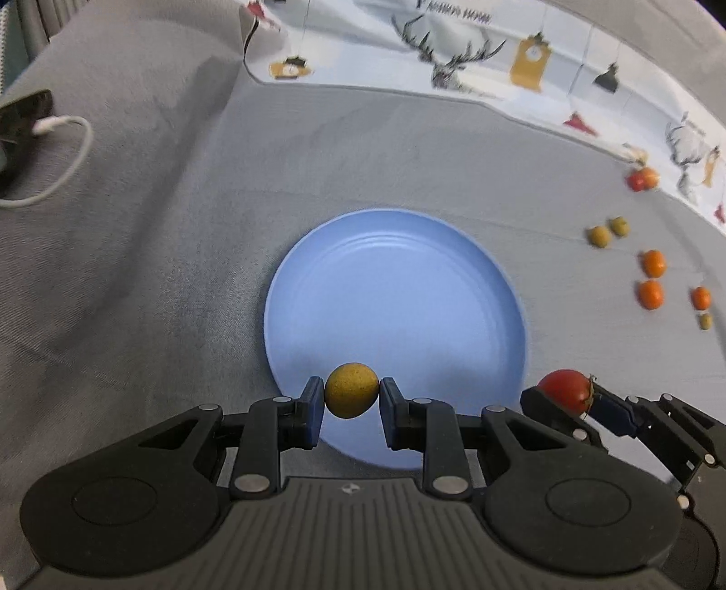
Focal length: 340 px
Taking depth into account, point column 84, row 205 and point column 96, row 113 are 65 mm apart.
Along the camera's viewing axis, point column 84, row 205 is 144 mm out.
The camera sees point column 530, row 115 at a depth of 408 mm.
Relative to the camera, point column 504, row 142 is deeper than point column 134, row 394 by 175 mm.
In the depth comparison of point column 552, row 92 and point column 372, row 469, the closer one is point column 372, row 469.
In camera coordinates, point column 96, row 113 has a depth of 142 mm.
